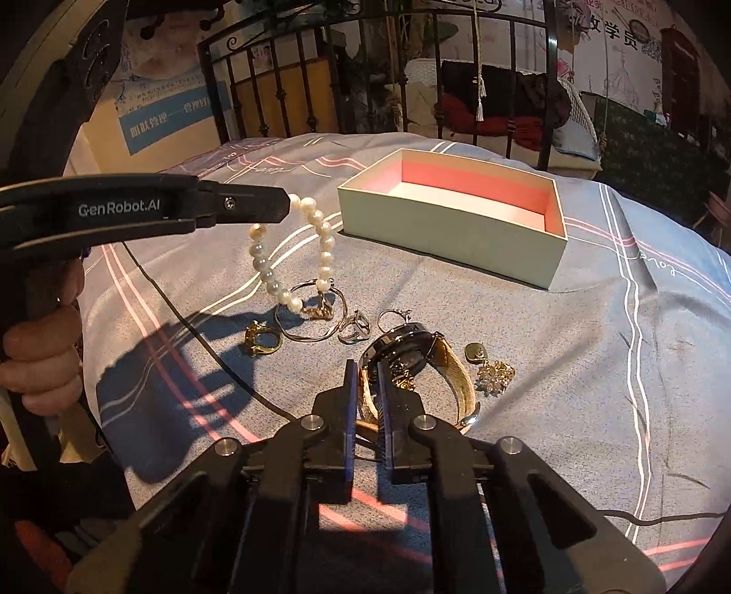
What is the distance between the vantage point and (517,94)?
103.7 cm

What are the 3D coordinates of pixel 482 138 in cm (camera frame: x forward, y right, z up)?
(108.8, 55.6, 73.4)

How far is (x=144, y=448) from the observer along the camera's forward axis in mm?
105

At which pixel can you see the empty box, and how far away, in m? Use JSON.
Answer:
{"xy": [457, 229], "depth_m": 0.206}

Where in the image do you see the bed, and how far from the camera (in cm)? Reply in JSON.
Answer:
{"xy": [594, 366], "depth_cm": 12.3}

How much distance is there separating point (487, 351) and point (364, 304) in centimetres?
8.6

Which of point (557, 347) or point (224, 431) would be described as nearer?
point (224, 431)

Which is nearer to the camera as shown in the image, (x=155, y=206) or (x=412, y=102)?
(x=155, y=206)

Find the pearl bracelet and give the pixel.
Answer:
[293,256]

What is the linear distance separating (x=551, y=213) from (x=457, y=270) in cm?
14.1

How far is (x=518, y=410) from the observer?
0.379 feet

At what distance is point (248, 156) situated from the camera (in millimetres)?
543

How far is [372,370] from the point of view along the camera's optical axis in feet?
0.412

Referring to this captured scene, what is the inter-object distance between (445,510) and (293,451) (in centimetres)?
4.2

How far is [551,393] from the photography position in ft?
0.389

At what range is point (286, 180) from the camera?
376mm

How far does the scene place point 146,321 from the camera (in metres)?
0.183

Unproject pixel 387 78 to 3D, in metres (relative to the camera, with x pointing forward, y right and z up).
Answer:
(1.680, 0.180, 1.654)

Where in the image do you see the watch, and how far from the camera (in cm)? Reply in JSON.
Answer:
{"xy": [411, 361], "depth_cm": 14.0}

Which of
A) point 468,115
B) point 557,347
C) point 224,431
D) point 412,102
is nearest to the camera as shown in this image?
point 224,431

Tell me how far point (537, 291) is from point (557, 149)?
1.299 m
